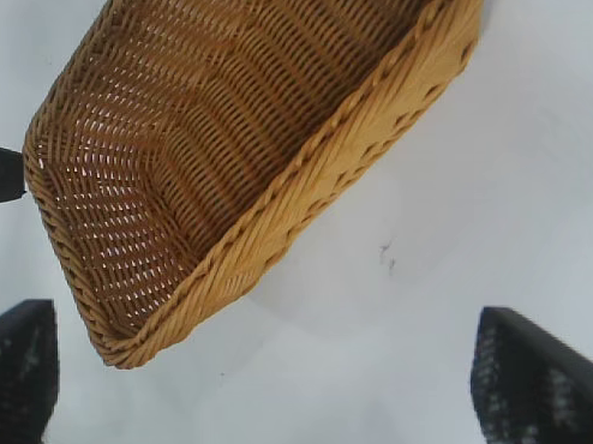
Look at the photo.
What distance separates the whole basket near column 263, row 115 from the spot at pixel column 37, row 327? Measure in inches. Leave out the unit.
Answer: 10.9
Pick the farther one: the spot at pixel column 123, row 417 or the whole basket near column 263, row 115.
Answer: spot at pixel column 123, row 417
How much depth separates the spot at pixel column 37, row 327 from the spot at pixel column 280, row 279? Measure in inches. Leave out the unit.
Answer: 9.9
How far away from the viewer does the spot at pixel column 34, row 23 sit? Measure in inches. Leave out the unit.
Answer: 21.4
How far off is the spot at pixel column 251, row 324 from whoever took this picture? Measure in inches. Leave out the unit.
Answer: 14.5
